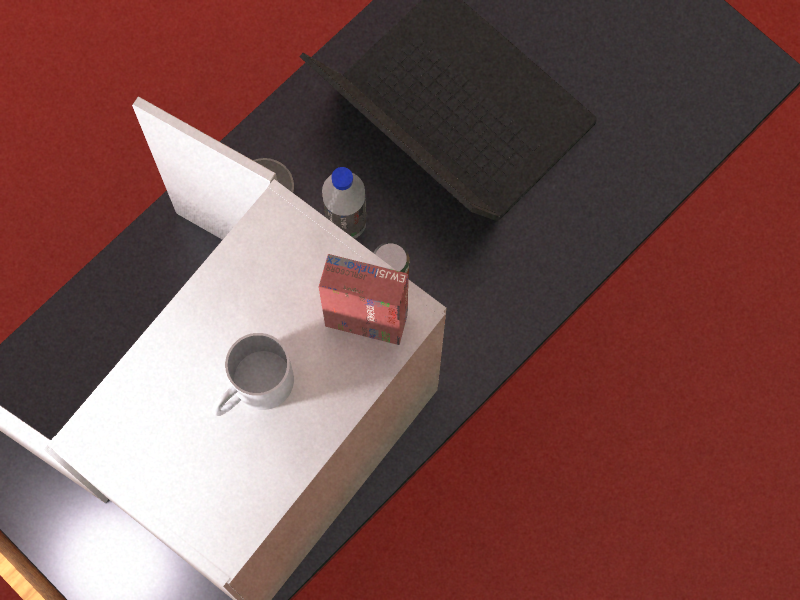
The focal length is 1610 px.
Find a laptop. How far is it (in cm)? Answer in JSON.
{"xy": [463, 104], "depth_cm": 247.3}
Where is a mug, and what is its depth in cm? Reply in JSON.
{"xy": [256, 374], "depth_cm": 192.9}
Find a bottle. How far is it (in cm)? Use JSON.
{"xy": [345, 201], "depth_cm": 228.2}
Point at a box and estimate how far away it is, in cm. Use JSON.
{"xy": [364, 299], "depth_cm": 178.5}
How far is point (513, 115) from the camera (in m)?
2.469
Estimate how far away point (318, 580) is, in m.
3.210
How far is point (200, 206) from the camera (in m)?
2.311
